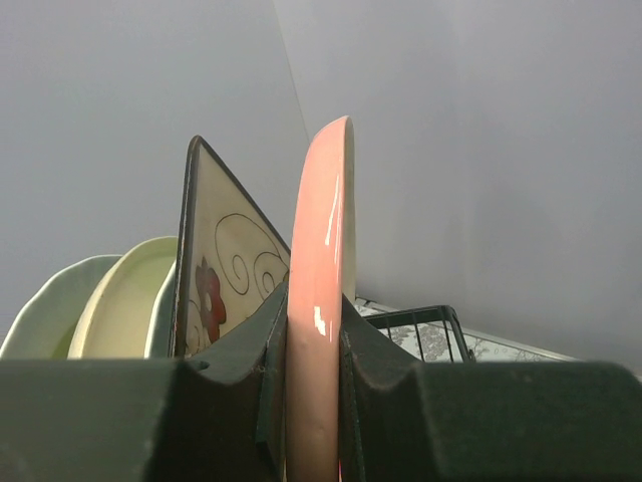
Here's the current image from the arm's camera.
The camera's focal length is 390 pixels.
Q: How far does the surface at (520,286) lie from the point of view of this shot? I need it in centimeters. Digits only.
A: 54.7
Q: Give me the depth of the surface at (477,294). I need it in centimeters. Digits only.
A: 60.0
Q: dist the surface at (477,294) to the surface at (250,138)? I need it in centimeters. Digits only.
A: 40.8
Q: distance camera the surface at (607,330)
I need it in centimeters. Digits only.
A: 50.7
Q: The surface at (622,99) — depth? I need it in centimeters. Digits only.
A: 36.4
